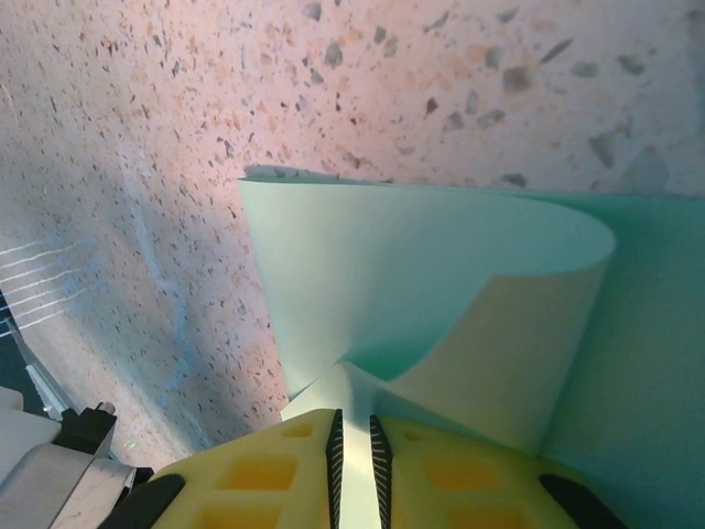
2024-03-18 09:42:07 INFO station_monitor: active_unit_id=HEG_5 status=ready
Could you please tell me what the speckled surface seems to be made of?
It seems to be made of terrazzo or a similar speckled stone.
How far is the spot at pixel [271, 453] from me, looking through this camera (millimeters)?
69 millimetres
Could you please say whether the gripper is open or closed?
The gripper is nearly closed, with only a narrow gap between its tips.
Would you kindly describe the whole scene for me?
A yellow gripper with dark ribbed tips reaches in from the bottom of the view toward a pale green, paper-like sheet that is curled over on itself. The sheet lies on a pinkish speckled surface, with some thin pale lines at the left edge and white, grey and black equipment in the lower left.
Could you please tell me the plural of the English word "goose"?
Geese
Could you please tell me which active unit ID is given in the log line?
The active unit ID is HEG_5.
